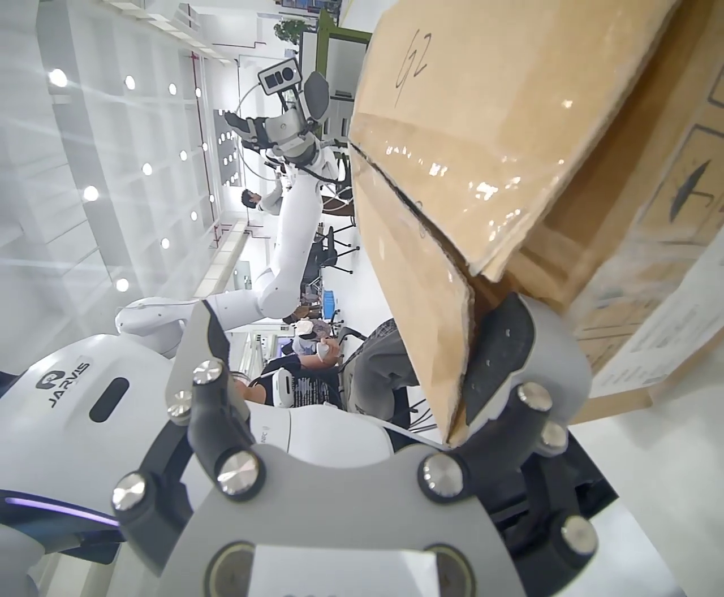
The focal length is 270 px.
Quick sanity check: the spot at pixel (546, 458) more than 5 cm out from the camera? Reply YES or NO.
YES

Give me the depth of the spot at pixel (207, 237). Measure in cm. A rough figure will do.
About 650 cm.

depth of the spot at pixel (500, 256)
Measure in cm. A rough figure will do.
Close to 7 cm.

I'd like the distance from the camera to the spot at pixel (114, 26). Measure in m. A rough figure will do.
3.85 m.

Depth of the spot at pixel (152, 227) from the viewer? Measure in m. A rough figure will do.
5.11 m from the camera.

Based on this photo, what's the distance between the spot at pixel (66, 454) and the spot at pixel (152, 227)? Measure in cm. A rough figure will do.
Around 608 cm, point to point.

